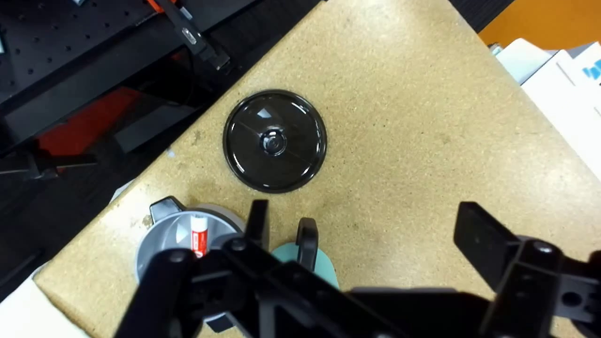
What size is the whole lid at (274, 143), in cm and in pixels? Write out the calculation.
Physical size ≈ 12.1 cm
Edges: (274, 89), (274, 193)
Apparent size = 193 − 89 = 104 px
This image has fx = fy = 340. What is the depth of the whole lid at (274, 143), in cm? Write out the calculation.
Depth = focal length × physical size ÷ apparent size = 340 × 12.1 ÷ 104 = 39.6 cm
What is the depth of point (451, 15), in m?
0.40
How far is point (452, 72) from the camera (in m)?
0.40
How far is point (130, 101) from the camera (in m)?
1.15
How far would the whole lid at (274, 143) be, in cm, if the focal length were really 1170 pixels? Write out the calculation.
Depth = focal length × physical size ÷ apparent size = 1170 × 12.1 ÷ 104 = 136.1 cm
